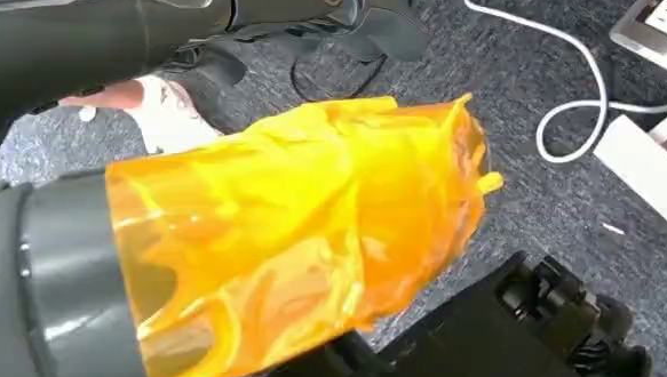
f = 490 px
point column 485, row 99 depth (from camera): 26 inches.
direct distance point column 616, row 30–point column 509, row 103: 6 inches.
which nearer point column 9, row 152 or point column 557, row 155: Point column 557, row 155.
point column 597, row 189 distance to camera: 24 inches.
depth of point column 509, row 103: 25 inches.
